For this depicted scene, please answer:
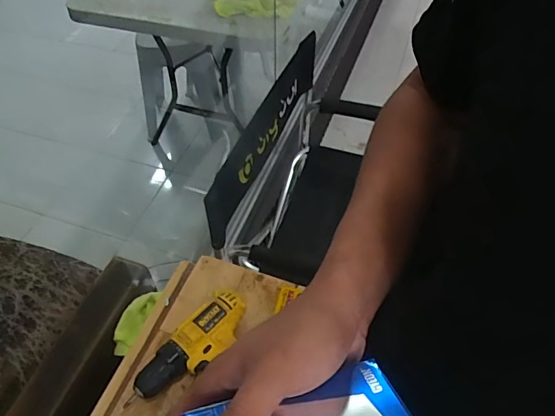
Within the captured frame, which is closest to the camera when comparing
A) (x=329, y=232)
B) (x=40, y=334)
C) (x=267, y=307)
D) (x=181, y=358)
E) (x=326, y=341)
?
(x=326, y=341)

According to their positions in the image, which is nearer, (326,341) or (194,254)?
(326,341)

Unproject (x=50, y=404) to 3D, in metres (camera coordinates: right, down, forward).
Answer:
(-0.440, 0.381, 0.831)

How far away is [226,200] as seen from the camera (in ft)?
2.976

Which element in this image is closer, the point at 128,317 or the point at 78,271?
the point at 128,317

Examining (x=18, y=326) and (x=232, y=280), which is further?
(x=18, y=326)

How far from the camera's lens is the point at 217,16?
1.349 metres

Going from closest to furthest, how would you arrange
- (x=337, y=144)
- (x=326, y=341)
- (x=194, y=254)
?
(x=326, y=341) → (x=194, y=254) → (x=337, y=144)

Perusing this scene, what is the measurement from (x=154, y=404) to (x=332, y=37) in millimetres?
1857

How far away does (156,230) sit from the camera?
1.667 metres

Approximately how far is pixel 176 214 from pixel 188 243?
0.191 m

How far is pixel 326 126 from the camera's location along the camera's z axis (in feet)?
6.243

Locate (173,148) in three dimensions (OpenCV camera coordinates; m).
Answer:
(-0.473, -0.269, 1.979)

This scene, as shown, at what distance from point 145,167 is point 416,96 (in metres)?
1.965

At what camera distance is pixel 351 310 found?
0.269m

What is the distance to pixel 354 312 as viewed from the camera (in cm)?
27.1

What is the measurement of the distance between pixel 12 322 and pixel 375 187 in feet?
3.708

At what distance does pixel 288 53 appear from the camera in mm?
2541

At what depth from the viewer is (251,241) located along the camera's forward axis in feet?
4.365

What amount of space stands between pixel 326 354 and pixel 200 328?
404 mm

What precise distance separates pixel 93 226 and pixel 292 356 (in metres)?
1.626

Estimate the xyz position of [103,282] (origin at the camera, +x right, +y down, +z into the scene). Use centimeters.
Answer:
(-38.8, 16.7, 96.2)

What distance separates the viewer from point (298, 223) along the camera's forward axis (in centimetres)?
137.3
